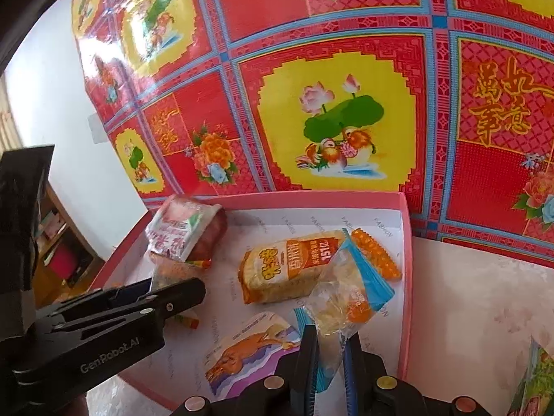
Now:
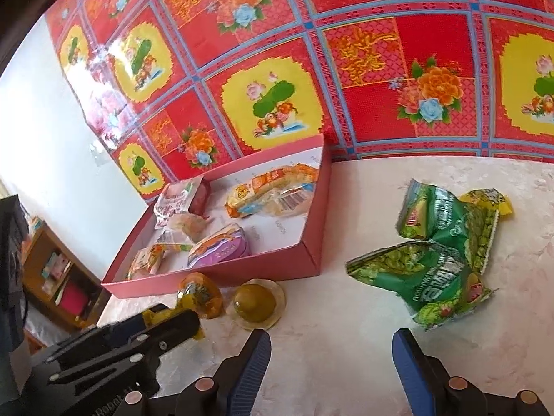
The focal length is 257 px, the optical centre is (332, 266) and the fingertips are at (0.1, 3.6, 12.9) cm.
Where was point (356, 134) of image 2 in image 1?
[449, 207]
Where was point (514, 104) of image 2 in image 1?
out of view
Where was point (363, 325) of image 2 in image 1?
out of view
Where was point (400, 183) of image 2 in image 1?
[493, 298]
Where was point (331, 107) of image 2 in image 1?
[431, 161]
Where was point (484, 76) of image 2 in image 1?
out of view
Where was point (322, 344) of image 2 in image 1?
out of view
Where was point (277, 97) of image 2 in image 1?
[348, 119]
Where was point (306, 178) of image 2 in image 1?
[372, 266]
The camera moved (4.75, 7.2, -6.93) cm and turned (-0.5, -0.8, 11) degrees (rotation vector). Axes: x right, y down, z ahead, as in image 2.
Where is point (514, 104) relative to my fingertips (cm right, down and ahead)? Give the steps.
In image 1: out of view, so can't triangulate
Estimated depth: about 14.3 cm
Right of the camera: about 15.5 cm
Down from the camera: about -13.8 cm
From the fingertips = (right, down, depth) - fingertips = (15.5, -13.8, 14.3) - (0.1, 3.6, 12.9) = (15.4, -17.4, 1.4) cm
Between the fingers? no
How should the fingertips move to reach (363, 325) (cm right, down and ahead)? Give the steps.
In image 1: out of view, so can't triangulate
Estimated depth: about 12.8 cm
Right of the camera = (x - centre x) * depth / focal length = (363 - 332) * 12.8 / 257 = 1.5 cm
Down from the camera = (y - centre y) * depth / focal length = (325 - 266) * 12.8 / 257 = 2.9 cm
From the fingertips = (right, down, depth) - fingertips = (1.5, 2.9, 12.8) - (0.1, 3.6, 12.9) = (1.4, -0.7, -0.1) cm
Between the fingers? yes
